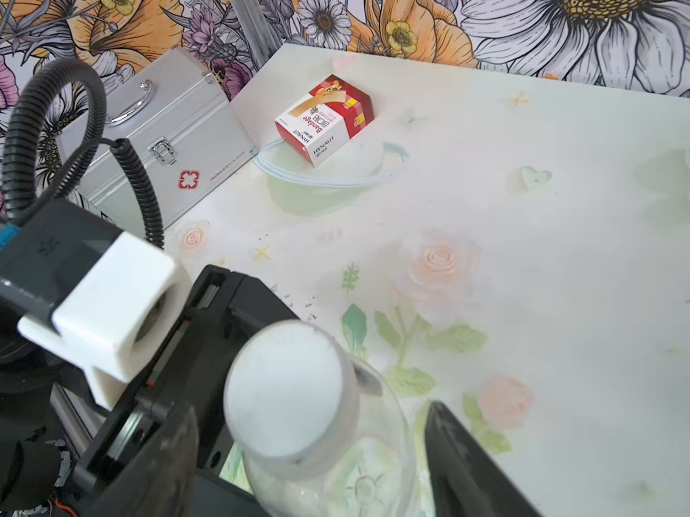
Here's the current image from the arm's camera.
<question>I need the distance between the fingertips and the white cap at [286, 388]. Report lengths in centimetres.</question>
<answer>1.1 cm</answer>
